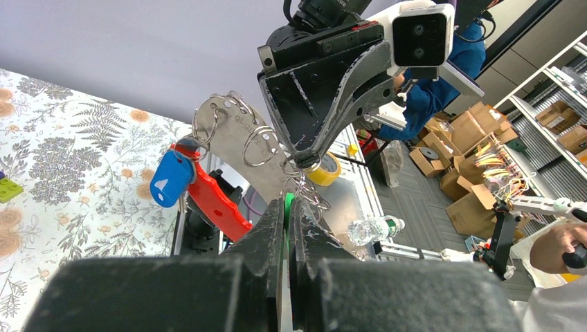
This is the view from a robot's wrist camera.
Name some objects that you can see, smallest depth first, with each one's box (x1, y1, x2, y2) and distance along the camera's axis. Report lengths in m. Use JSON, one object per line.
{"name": "clear plastic bottle", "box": [348, 215, 405, 246], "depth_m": 0.756}
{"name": "cardboard box", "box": [446, 184, 496, 239], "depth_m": 2.683}
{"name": "cardboard box", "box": [440, 156, 483, 201], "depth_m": 3.021}
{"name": "cardboard box", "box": [409, 144, 448, 177], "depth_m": 3.158}
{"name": "cardboard box", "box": [536, 101, 580, 134], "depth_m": 3.235}
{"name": "metal shelving unit", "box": [495, 31, 587, 233], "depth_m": 3.246}
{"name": "cardboard box", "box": [468, 102, 506, 133], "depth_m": 3.448}
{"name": "cardboard box", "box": [498, 127, 518, 143], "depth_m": 3.498}
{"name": "cardboard box", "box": [451, 111, 487, 155], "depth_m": 3.546}
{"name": "cardboard box", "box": [418, 118, 454, 140], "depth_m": 3.594}

